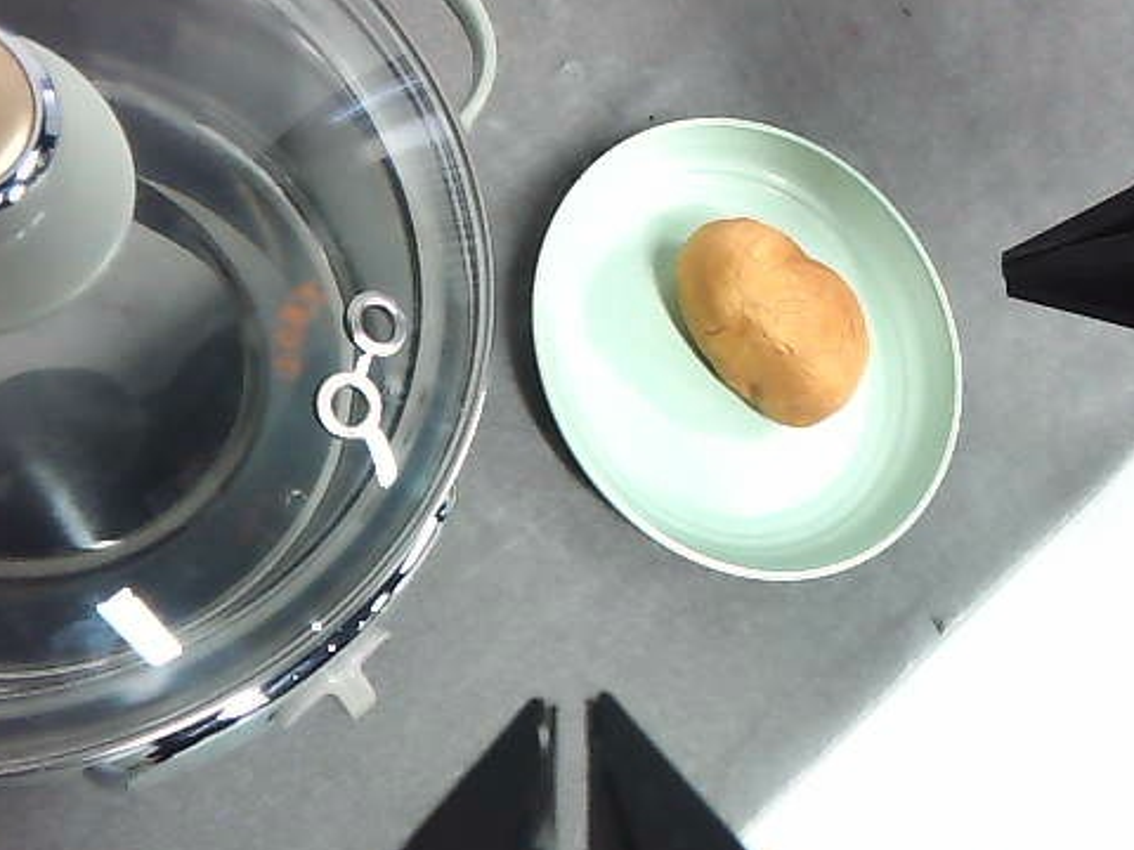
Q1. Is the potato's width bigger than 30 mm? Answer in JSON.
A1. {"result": true}

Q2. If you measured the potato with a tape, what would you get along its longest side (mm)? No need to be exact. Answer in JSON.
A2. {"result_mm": 92}

